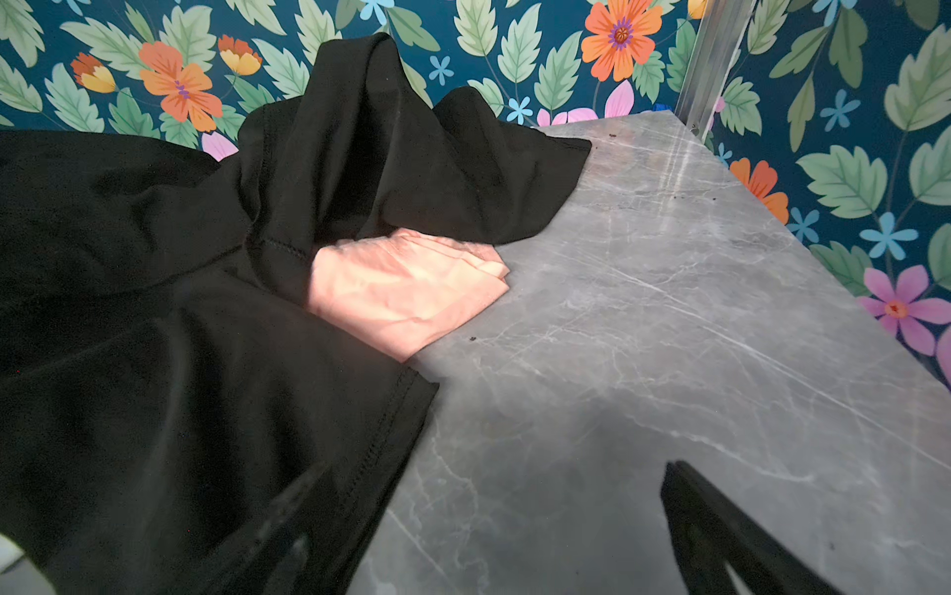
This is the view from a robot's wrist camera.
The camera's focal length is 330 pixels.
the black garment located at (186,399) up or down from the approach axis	down
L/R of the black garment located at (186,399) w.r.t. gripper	left
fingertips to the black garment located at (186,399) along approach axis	0.06 meters
